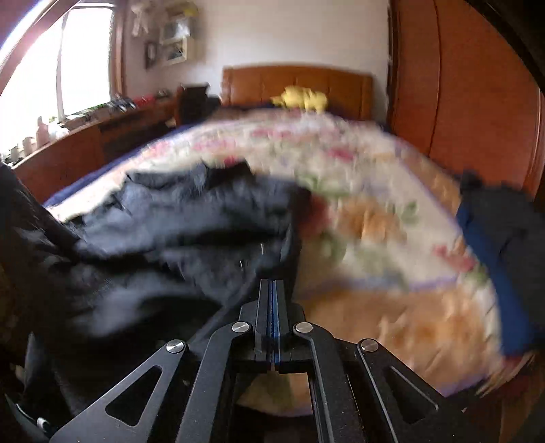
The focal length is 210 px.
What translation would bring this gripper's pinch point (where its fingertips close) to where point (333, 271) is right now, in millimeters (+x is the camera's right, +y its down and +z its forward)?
(79, 15, 138)

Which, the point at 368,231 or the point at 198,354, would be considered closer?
the point at 198,354

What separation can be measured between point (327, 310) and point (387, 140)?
2.803 ft

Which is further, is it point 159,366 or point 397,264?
point 397,264

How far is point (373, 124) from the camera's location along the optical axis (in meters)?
1.489

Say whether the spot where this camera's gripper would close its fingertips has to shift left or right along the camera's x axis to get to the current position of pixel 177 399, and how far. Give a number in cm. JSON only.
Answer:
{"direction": "left", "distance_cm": 3.0}

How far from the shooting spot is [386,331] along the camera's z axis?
194 millimetres

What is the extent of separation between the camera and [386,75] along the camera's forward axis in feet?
4.528

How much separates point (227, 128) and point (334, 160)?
776 millimetres

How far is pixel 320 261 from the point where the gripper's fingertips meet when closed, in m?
0.167

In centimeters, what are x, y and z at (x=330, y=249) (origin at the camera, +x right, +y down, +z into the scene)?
(8.5, 2.6, 30.2)

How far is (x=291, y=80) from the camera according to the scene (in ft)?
5.148

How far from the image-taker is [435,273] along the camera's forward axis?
252mm

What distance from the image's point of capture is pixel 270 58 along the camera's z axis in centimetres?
151.7

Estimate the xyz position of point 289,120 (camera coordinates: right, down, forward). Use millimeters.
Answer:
(125, -844, 1420)

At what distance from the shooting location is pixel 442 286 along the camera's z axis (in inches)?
9.09

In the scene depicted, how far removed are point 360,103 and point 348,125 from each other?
48.8cm

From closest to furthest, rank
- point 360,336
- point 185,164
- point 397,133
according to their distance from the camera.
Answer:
point 360,336 → point 185,164 → point 397,133

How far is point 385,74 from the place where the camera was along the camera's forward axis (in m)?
1.372

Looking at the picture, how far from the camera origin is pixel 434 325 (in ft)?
0.613

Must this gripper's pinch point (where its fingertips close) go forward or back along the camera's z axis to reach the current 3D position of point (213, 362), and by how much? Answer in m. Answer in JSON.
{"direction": "back", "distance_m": 0.073}

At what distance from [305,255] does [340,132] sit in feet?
3.453

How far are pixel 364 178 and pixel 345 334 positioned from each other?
0.455m

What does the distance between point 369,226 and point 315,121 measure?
1.306 m

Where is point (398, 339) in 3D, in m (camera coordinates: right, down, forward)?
(0.142, 0.121, 0.184)

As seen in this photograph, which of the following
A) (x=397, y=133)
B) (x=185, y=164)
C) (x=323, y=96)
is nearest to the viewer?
(x=185, y=164)

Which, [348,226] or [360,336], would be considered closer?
[360,336]
